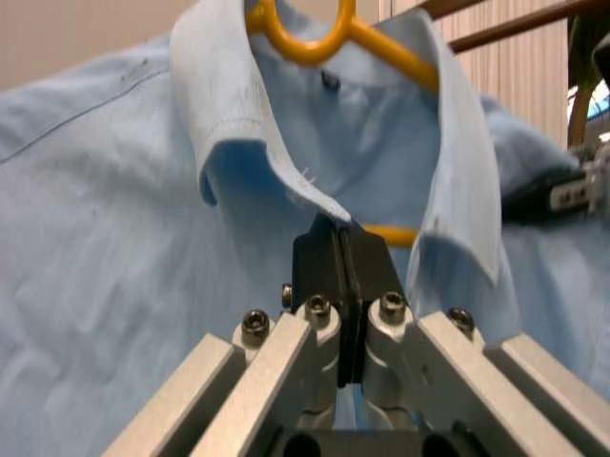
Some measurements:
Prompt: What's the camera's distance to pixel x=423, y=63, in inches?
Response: 6.5

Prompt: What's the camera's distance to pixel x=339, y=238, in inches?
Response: 5.0

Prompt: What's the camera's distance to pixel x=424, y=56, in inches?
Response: 6.5

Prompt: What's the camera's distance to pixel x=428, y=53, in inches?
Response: 6.5

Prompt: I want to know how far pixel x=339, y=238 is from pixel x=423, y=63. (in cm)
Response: 9.4

